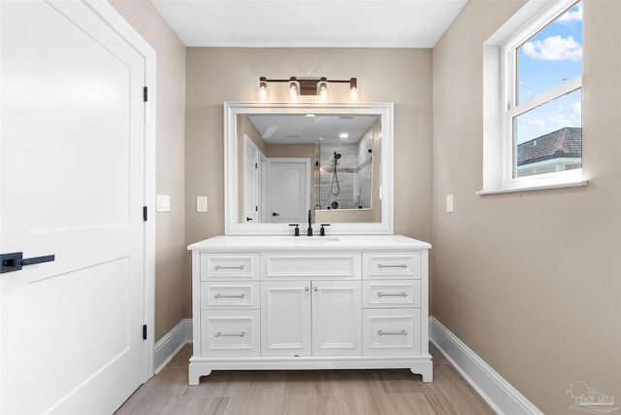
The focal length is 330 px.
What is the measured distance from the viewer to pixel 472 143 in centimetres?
207

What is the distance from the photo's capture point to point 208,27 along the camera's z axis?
7.88 feet

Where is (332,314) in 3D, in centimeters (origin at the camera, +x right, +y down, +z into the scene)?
(14, 66, 204)

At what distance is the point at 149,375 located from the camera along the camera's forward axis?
2072mm

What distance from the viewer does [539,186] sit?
1442 millimetres

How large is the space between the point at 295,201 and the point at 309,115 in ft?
2.34

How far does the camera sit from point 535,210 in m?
1.50

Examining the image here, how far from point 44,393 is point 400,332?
177cm

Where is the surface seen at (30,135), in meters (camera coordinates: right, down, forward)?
(-1.05, -0.27, 1.23)

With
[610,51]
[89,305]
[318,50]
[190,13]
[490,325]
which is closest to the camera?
[610,51]

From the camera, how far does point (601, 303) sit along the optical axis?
117 cm

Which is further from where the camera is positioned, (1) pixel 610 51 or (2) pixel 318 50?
(2) pixel 318 50

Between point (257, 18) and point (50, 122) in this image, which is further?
point (257, 18)

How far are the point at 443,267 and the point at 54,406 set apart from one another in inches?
94.4

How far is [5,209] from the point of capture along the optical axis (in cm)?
114

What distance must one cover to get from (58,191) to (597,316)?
7.04ft

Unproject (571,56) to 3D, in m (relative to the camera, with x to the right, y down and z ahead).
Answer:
(1.13, -0.65, 1.43)

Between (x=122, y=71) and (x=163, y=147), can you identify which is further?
(x=163, y=147)

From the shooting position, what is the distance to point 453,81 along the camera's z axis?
7.65 feet

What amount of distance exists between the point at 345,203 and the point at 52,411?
6.87 ft

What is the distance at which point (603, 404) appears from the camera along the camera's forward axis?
116cm

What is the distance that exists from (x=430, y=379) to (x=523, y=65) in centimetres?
191

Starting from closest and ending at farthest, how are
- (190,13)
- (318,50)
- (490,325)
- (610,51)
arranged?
(610,51) → (490,325) → (190,13) → (318,50)
